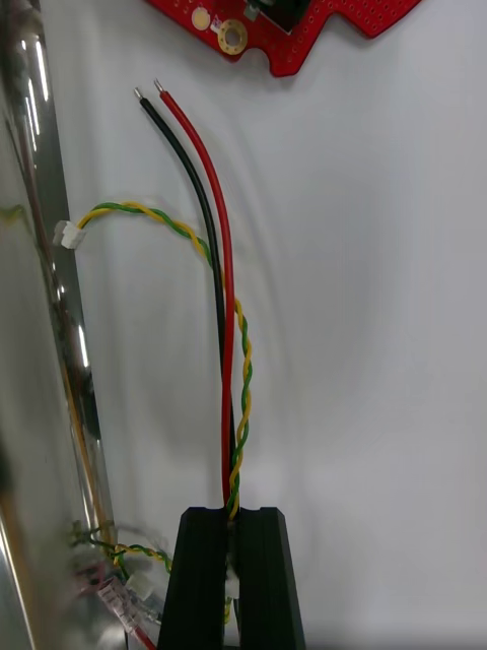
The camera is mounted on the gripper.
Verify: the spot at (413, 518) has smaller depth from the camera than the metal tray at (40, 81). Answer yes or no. no
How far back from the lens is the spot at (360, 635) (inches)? Around 5.5 in.
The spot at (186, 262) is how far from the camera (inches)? 4.0 in, roughly.
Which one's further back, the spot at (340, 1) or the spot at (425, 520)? I think the spot at (425, 520).
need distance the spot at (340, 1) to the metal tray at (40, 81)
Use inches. About 2.6 in.
